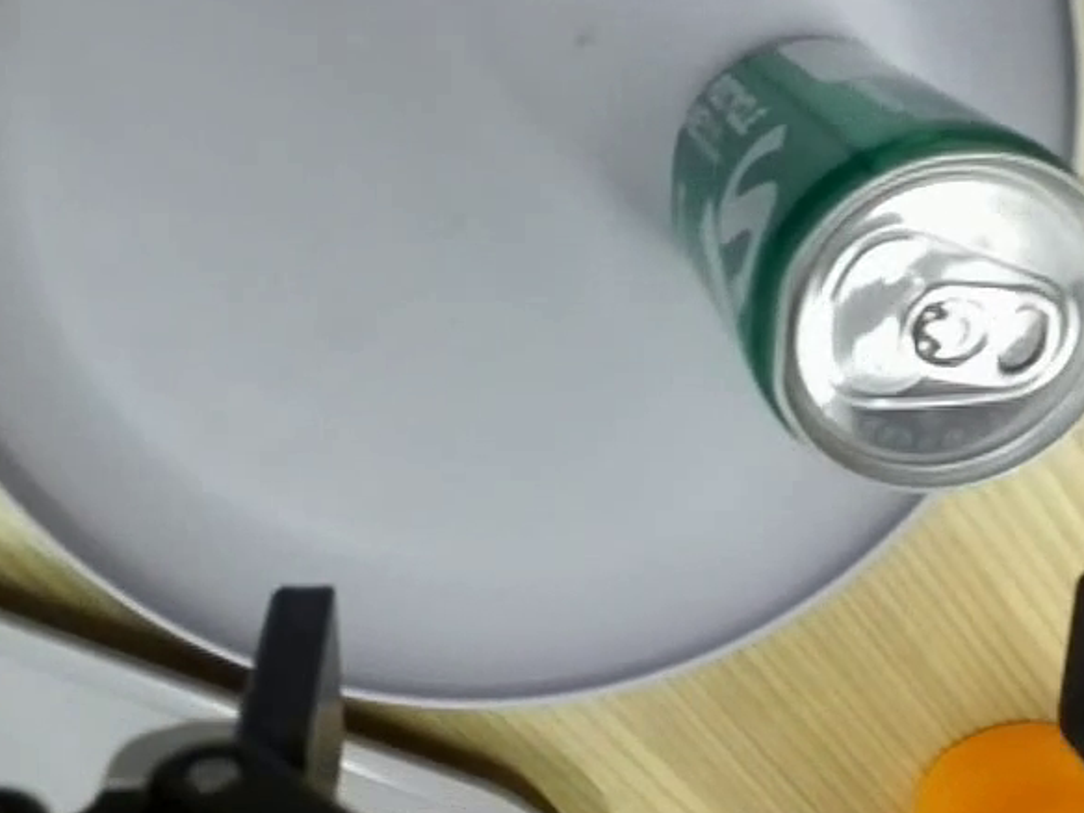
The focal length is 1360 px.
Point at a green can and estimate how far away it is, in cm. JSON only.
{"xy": [893, 232], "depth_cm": 19.9}
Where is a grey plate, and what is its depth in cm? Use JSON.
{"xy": [275, 71], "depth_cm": 29.5}
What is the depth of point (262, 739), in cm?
12.6
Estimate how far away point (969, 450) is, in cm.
21.2
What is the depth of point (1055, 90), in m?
0.277
